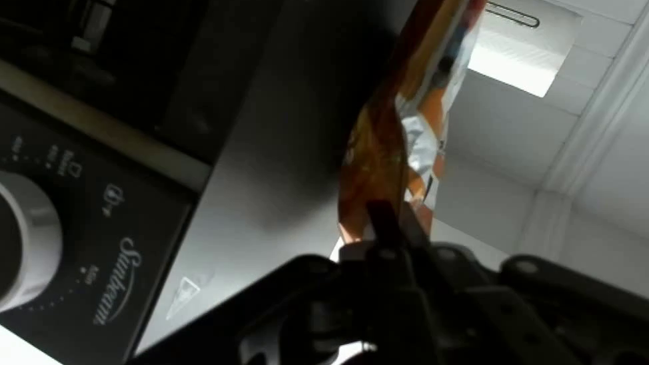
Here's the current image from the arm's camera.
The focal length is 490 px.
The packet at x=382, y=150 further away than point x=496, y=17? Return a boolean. false
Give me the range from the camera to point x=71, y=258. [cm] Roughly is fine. 15 cm
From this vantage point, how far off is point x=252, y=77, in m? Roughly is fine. 0.14 m
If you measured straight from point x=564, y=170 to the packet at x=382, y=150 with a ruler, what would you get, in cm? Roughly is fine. 133 cm
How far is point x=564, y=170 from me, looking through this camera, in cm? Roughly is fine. 134 cm
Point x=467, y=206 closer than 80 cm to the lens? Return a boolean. false
